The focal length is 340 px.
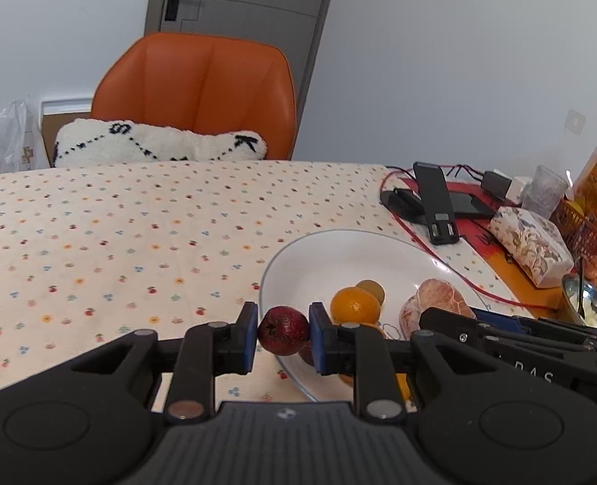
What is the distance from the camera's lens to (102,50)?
1152 mm

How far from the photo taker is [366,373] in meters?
0.08

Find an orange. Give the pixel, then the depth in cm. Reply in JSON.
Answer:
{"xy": [355, 305], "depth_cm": 24.4}

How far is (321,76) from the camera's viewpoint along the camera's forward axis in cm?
159.4

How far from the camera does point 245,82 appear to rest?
0.68 metres

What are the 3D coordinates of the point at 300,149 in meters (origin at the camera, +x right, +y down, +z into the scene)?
(0.013, -0.521, 1.850)

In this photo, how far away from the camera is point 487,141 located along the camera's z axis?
869 millimetres

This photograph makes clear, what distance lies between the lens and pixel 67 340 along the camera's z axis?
7.66 inches

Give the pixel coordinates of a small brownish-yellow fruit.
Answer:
[371, 289]

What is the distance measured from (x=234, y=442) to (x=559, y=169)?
0.96 metres

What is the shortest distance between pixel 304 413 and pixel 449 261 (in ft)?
1.26

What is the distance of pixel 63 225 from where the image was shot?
28.5 cm

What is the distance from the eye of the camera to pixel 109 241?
28.7 centimetres

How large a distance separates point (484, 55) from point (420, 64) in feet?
0.91

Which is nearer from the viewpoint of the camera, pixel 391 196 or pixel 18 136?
pixel 391 196

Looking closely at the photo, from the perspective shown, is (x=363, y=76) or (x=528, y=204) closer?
(x=528, y=204)

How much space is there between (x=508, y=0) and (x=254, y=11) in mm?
1146

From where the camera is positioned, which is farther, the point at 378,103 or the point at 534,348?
the point at 378,103

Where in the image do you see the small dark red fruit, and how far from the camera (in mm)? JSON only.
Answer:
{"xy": [284, 330], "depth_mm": 142}

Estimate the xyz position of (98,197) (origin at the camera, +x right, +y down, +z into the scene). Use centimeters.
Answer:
(-22.9, -5.1, 33.8)

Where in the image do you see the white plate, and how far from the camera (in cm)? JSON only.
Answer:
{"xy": [335, 245], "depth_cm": 30.9}

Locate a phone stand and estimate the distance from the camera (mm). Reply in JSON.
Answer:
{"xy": [435, 204], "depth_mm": 433}

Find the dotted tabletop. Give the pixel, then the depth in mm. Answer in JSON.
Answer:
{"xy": [108, 245], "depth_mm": 282}
